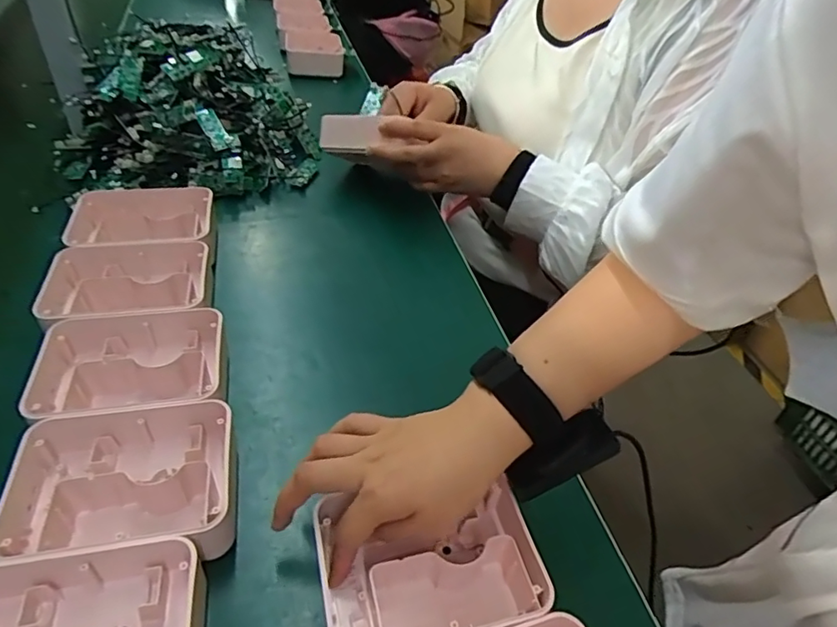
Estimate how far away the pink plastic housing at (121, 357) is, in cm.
43.0
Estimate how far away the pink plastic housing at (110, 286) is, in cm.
49.6
